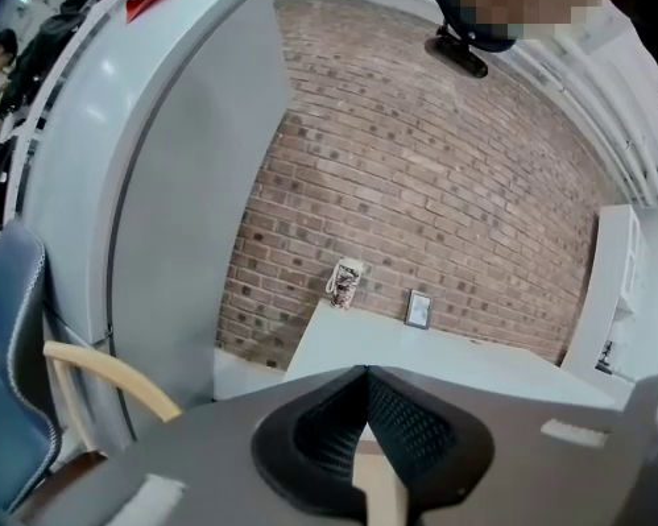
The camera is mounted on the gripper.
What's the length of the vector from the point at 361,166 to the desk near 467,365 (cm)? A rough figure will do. 81 cm
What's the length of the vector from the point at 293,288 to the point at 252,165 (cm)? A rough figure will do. 48 cm
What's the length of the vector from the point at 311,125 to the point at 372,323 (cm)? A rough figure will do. 83 cm
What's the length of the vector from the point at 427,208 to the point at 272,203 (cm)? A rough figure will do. 64 cm
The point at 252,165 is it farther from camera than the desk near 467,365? yep
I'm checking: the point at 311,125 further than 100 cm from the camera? nope
